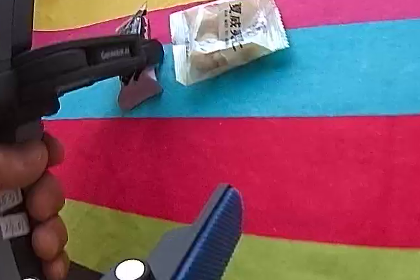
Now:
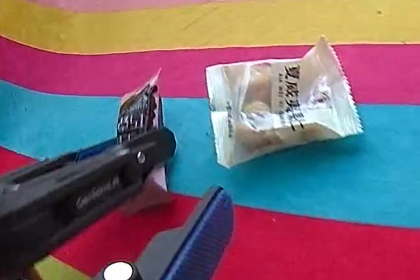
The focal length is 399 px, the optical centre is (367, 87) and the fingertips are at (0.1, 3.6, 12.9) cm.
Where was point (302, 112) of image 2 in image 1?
[242, 37]
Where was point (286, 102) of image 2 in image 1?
[231, 31]
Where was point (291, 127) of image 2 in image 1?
[232, 47]
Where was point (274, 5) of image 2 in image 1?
out of view
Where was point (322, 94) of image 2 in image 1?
[259, 24]
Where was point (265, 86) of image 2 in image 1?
[214, 21]
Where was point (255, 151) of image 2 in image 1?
[207, 73]
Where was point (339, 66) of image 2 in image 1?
[273, 1]
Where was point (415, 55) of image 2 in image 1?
out of view
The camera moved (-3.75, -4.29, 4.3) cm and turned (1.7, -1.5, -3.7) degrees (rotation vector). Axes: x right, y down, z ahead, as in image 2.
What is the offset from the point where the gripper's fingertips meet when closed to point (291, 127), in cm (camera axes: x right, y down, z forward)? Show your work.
Same point in image 1: (232, 47)
Lens distortion: small
Without the rotation = (232, 47) rotated by (-1.7, 1.5, 3.7) degrees = (246, 51)
Shift in y = 51 - 127 = -76 px
Pixels from centre = 51 - 87 = -36 px
Depth = (focal length * move down - pixels from centre * move ahead) / shift = (399 * (-4.29) - (-36) * 4.3) / (-76) = (-1711.71 - (-154.8)) / (-76) = -1556.91 / (-76) = 20.5 cm
Right of the camera = (x - centre x) * depth / focal length = (291 - 367) * 20.5 / 399 = -3.9 cm
Down from the camera = (y - centre y) * depth / focal length = (127 - 87) * 20.5 / 399 = 2.1 cm
From the fingertips = (right, down, depth) - fingertips = (-3.9, 2.1, 20.5) - (0.1, 3.6, 12.9) = (-4.0, -1.5, 7.6) cm
Between the fingers? no
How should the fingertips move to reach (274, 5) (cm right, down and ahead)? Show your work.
Same point in image 1: out of view, so can't triangulate
Estimated depth ≈ 28.1 cm
Right of the camera ≈ -6.8 cm
Down from the camera ≈ -6.0 cm
From the fingertips = (right, down, depth) - fingertips = (-6.8, -6.0, 28.1) - (0.1, 3.6, 12.9) = (-6.9, -9.6, 15.2) cm
Between the fingers? no
